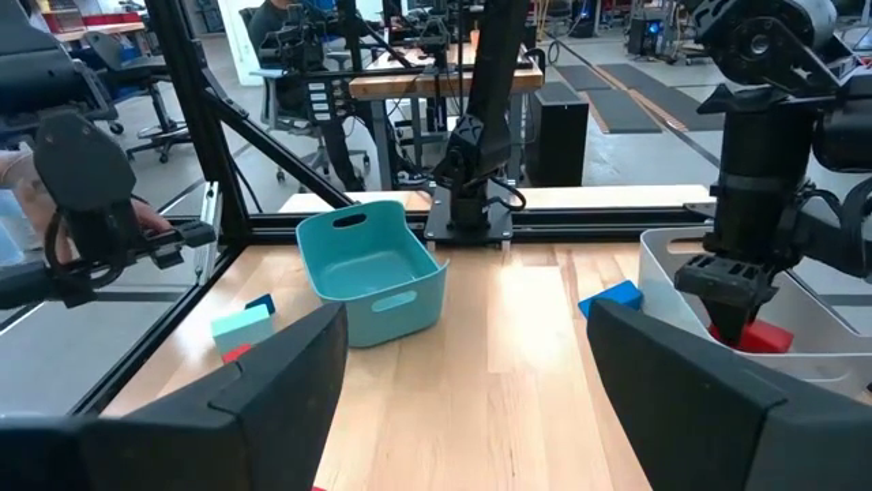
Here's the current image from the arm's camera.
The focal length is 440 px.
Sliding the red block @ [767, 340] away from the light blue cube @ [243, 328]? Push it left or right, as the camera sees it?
right

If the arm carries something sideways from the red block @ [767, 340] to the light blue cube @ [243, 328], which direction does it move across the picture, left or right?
left

